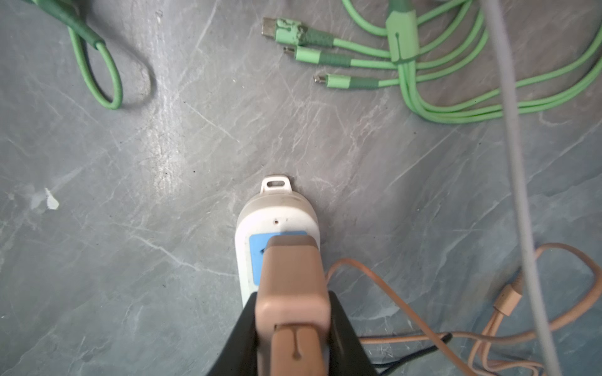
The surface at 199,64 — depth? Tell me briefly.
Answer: 12.1cm, roughly.
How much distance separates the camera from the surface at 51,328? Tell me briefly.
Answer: It's roughly 16.4cm from the lens.
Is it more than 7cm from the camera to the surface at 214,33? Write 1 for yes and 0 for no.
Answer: 1
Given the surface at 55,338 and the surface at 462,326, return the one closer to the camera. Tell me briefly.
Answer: That's the surface at 55,338.
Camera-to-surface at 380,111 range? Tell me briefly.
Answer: It's 13.6cm away.
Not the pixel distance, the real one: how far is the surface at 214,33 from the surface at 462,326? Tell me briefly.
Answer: Around 29.6cm, point to point.
